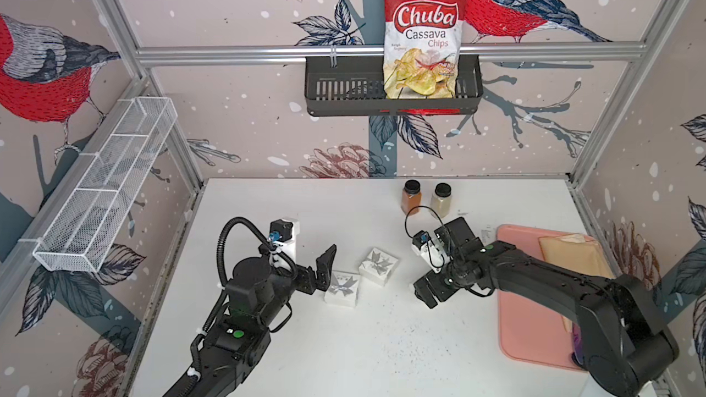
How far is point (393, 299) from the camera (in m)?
0.969
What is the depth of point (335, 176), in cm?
126.4
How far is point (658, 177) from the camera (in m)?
0.923
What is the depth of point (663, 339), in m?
0.495
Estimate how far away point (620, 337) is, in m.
0.459
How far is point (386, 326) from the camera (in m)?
0.931
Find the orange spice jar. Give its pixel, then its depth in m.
(411, 193), 1.081 m
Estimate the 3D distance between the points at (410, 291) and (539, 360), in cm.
31.6
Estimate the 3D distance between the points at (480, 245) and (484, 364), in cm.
29.9
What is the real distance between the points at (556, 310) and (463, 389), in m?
0.371
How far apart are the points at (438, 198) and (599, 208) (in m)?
0.496
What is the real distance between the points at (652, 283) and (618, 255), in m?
0.138
